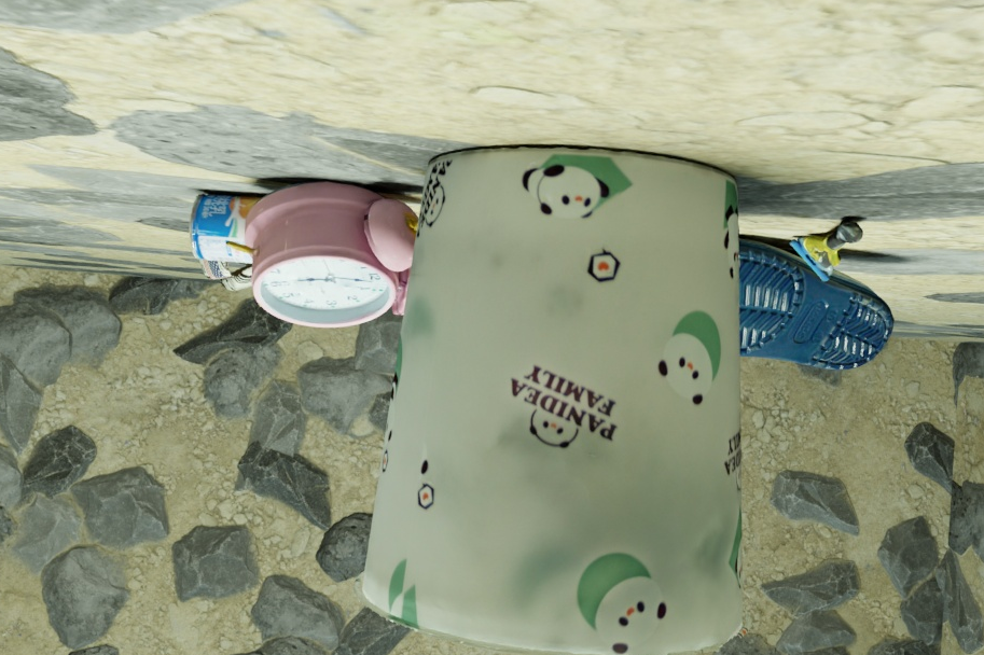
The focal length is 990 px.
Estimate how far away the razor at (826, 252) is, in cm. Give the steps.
Edge pixels: (810, 268), (863, 218)
Real span parallel to the image plane ≈ 5.4 cm
Span in the image = sqrt((863 - 810)^2 + (268 - 218)^2) = 73 px
Depth = focal length * real span / span in the image = 990 * 5.4 / 73 = 73.2 cm
